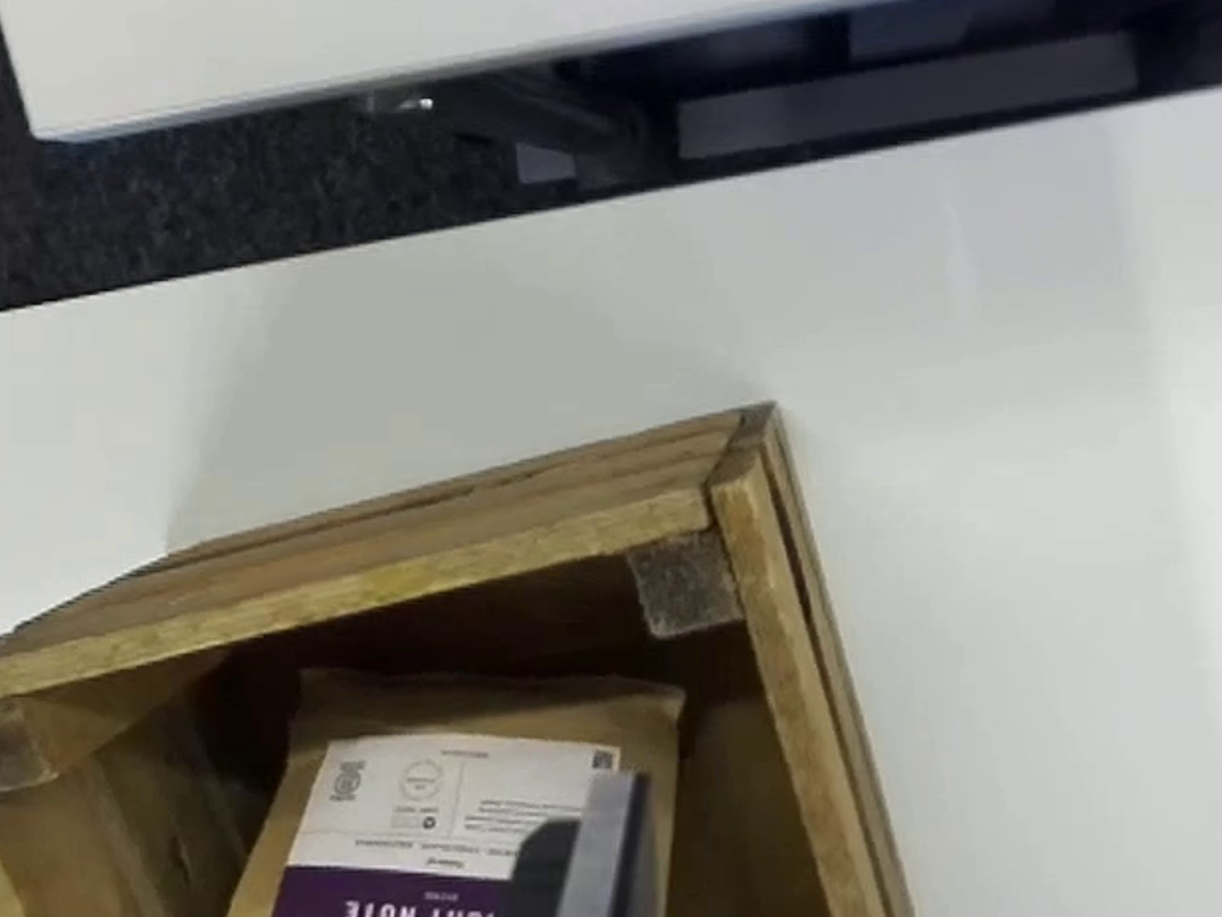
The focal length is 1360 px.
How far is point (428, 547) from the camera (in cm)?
33.0
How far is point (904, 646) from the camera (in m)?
0.458
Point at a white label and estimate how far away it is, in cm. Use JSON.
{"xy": [430, 803], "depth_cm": 41.0}
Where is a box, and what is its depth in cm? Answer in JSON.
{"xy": [555, 605], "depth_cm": 45.8}
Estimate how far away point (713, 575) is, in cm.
31.0
